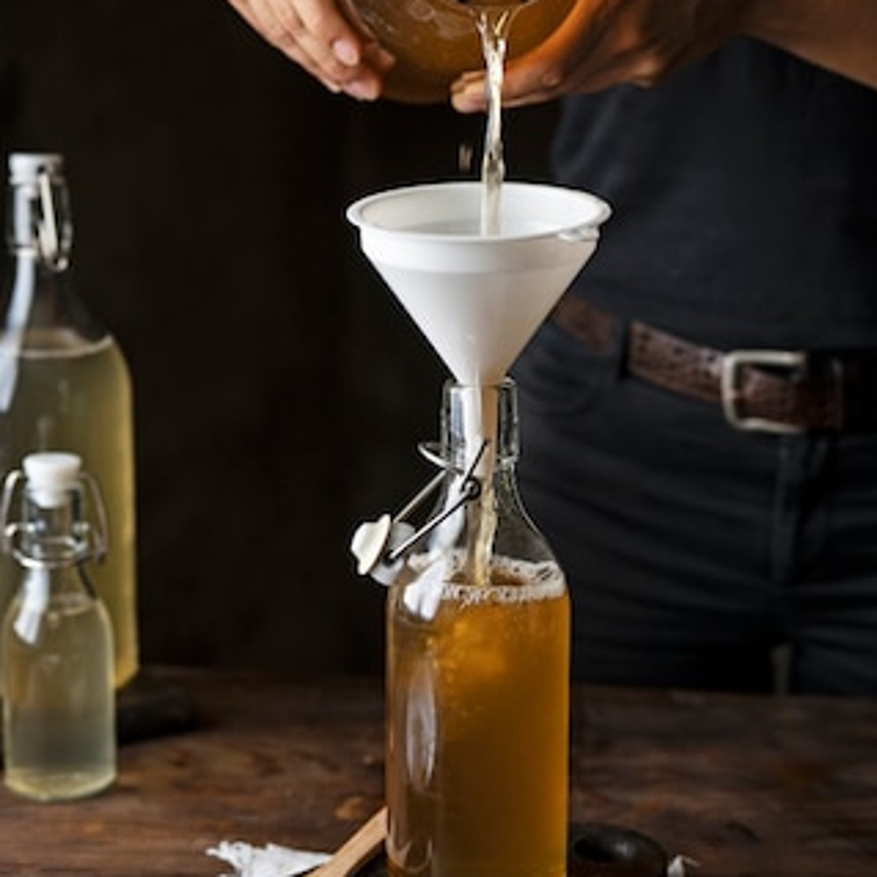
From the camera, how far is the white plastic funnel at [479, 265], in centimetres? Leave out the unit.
138.3

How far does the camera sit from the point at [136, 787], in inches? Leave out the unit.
65.0

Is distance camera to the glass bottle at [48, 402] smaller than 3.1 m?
Yes

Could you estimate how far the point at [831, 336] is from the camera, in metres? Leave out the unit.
1.847

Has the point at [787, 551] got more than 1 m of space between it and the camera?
Yes

